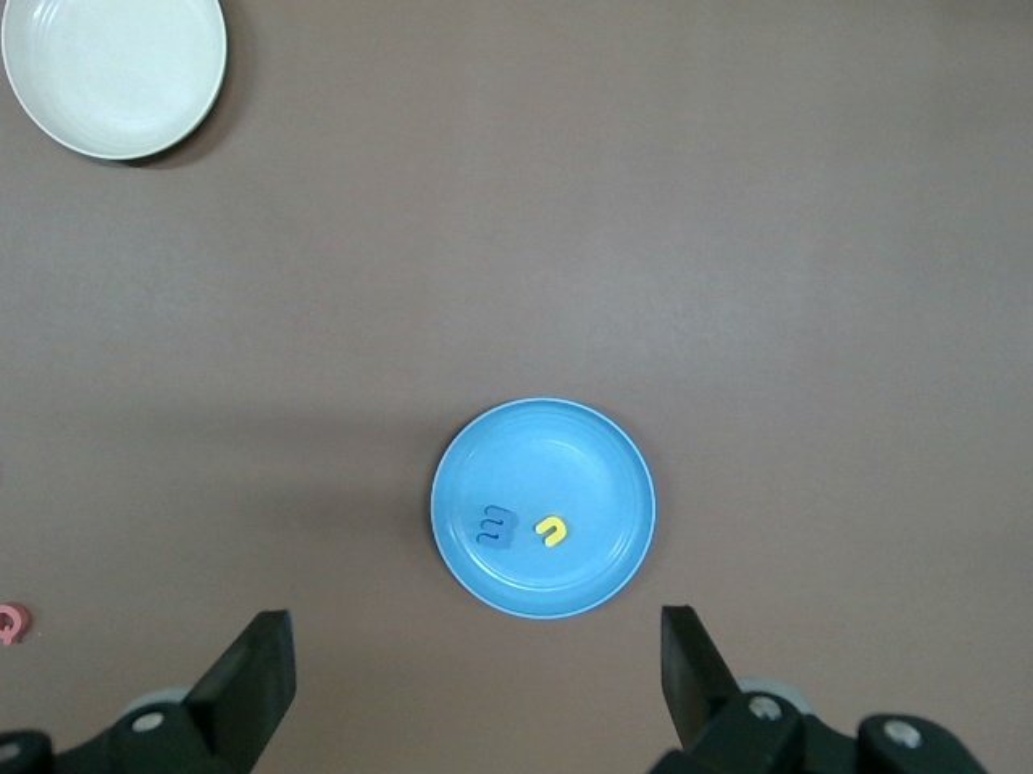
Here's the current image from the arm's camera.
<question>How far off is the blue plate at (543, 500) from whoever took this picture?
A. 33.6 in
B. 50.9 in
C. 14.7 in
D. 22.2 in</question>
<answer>D</answer>
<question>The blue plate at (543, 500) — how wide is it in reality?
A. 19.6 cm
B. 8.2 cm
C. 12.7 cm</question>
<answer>A</answer>
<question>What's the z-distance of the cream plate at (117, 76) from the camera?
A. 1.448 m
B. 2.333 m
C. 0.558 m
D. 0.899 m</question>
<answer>C</answer>
